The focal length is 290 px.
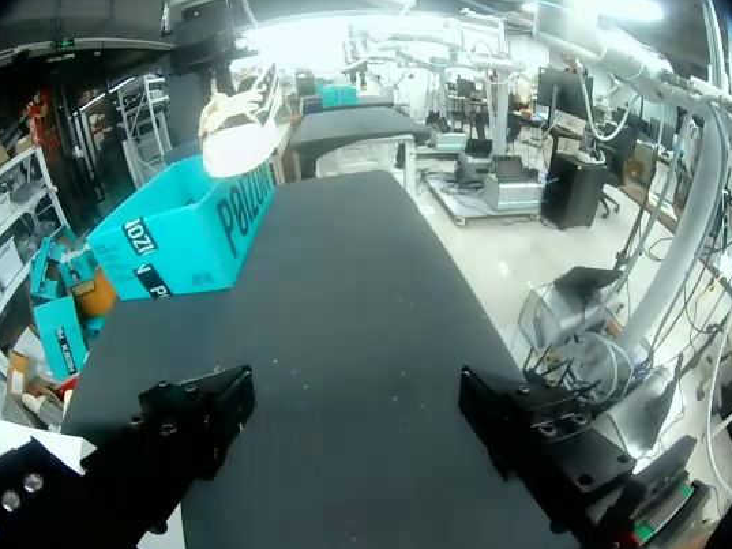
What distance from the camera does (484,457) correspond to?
0.766 ft

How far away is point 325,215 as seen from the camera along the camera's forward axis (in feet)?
2.132

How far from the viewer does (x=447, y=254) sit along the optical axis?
0.517m

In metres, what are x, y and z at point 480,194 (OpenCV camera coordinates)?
(0.928, -0.639, 2.137)

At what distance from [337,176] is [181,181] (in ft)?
1.571

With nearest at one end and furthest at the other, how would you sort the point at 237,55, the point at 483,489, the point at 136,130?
the point at 483,489 < the point at 237,55 < the point at 136,130

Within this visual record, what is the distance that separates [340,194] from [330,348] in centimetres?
50.2

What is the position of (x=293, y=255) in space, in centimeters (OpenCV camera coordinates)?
(-13.5, -3.6, 53.0)

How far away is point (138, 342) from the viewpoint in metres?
0.357

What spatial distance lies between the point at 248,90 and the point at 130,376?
0.448 m

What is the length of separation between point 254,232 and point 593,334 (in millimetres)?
1065

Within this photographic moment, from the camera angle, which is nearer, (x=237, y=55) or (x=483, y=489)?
(x=483, y=489)

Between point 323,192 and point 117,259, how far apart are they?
1.802 feet

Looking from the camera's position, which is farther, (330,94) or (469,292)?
(330,94)

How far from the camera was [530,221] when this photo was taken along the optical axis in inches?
77.89

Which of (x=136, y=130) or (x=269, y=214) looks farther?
(x=136, y=130)

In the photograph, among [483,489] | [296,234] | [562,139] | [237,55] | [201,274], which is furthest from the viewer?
[562,139]

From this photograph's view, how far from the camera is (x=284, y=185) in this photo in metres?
0.836

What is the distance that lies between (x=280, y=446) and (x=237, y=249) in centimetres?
35.7

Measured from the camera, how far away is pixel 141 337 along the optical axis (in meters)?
0.365

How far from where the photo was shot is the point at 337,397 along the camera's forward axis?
0.304 metres

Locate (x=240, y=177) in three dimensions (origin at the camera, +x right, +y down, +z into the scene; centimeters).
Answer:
(-24.8, -19.2, 51.2)

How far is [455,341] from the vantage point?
35.7 cm
